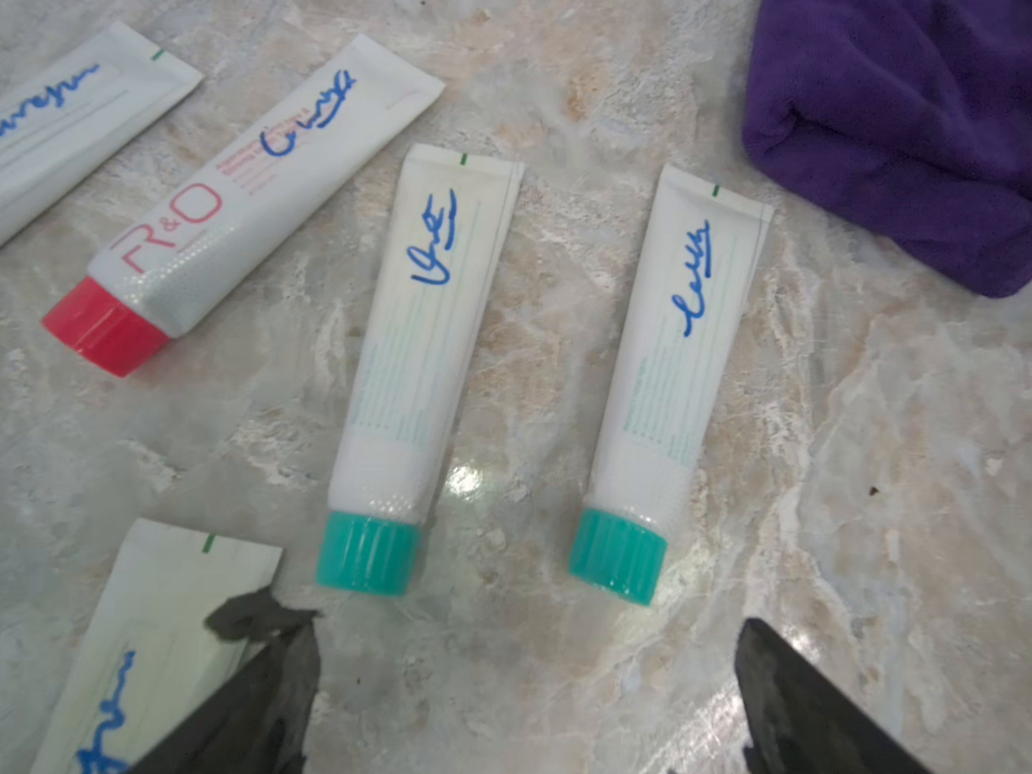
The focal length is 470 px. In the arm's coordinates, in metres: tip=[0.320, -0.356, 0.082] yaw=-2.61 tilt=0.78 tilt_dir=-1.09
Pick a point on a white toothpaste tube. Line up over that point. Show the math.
White toothpaste tube: at (164, 272)
Going straight down, the gripper lands at: (524, 587)
Offset right in the picture ≈ -0.121 m
Offset up in the picture ≈ 0.094 m
Picture right, in the arm's axes = (cos(yaw), sin(yaw)) = (cos(-2.61), sin(-2.61)) = (-0.862, -0.507)
Picture up, in the arm's axes = (-sin(yaw), cos(yaw)) = (0.507, -0.862)
Move = offset right * picture right + offset up * picture up = -0.121 * (-0.862, -0.507) + 0.094 * (0.507, -0.862) = (0.152, -0.020) m
Goal = tip + move = (0.320, -0.356) + (0.152, -0.020) = (0.472, -0.376) m
Length of the move = sqrt(0.152^2 + (-0.020)^2) = 0.153 m
Lined up to begin with (within 0.02 m)? 0.153 >= 0.02, so no
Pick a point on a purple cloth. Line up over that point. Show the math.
Purple cloth: at (942, 65)
Going straight down, the gripper lands at: (524, 587)
Offset right in the picture ≈ 0.179 m
Offset up in the picture ≈ 0.194 m
Picture right, in the arm's axes = (cos(yaw), sin(yaw)) = (cos(-2.61), sin(-2.61)) = (-0.862, -0.507)
Picture up, in the arm's axes = (-sin(yaw), cos(yaw)) = (0.507, -0.862)
Move = offset right * picture right + offset up * picture up = 0.179 * (-0.862, -0.507) + 0.194 * (0.507, -0.862) = (-0.056, -0.258) m
Goal = tip + move = (0.320, -0.356) + (-0.056, -0.258) = (0.264, -0.614) m
Length of the move = sqrt((-0.056)^2 + (-0.258)^2) = 0.264 m
Lined up to begin with (within 0.02 m)? 0.264 >= 0.02, so no
